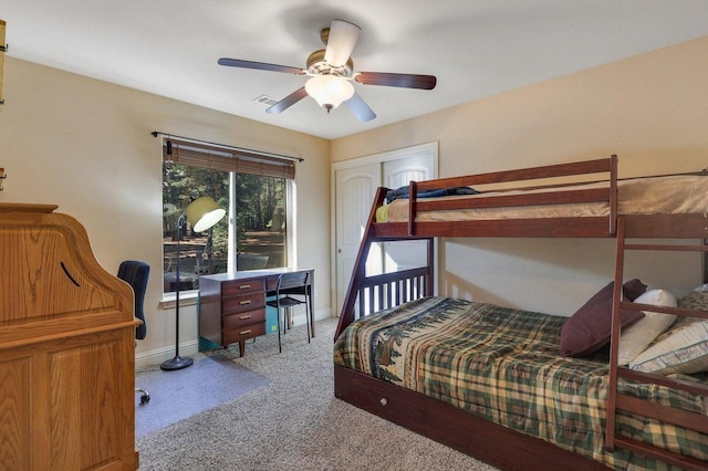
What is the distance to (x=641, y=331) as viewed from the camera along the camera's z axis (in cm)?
167

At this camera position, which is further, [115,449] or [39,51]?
[39,51]

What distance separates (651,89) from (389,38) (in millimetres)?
1939

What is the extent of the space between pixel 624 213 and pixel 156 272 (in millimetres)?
3518

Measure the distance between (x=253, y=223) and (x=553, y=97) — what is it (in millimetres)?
3257

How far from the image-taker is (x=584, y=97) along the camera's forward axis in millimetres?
2680

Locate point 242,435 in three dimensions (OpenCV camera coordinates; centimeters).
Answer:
(-67, 120, 201)

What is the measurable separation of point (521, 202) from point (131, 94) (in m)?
3.28

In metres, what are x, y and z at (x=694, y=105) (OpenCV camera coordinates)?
(2.31, -0.88, 2.27)

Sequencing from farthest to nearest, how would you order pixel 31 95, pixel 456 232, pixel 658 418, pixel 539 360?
pixel 31 95
pixel 456 232
pixel 539 360
pixel 658 418

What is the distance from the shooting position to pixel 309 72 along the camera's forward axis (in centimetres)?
207

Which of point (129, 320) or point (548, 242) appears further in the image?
point (548, 242)

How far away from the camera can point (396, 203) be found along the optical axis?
8.16 feet

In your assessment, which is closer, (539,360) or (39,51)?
(539,360)

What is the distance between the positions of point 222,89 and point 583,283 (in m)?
3.47

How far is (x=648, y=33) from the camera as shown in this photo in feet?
7.13

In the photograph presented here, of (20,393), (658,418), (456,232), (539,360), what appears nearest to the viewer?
(20,393)

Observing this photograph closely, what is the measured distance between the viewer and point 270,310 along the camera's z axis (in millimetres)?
3559

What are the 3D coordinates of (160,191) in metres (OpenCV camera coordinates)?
(-1.81, -0.41, 3.13)

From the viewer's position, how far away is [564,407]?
5.00 feet

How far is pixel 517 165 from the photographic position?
3.04 m

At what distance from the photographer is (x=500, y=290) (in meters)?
3.14

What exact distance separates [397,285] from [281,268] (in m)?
1.73
